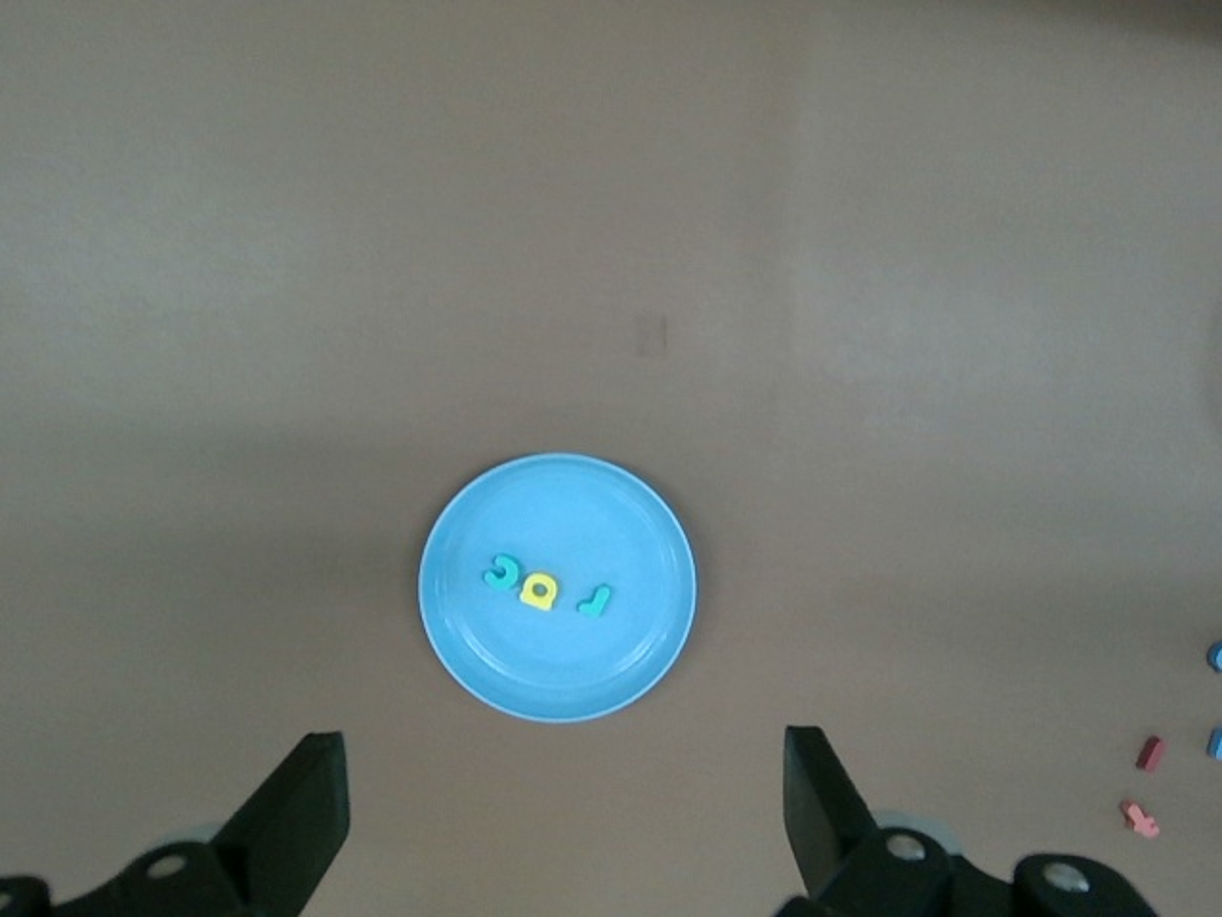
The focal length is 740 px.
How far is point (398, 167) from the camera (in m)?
0.513
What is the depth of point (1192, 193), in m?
0.532
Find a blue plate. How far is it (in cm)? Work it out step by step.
Pixel: (558, 568)
Edge pixels: (419, 587), (695, 587)
Size in the image = 695 - 419 = 276 px
True size ≈ 19.8 cm
Depth = focal length × true size / size in the image = 740 × 19.8 / 276 = 53.1 cm
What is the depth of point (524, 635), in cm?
55.5
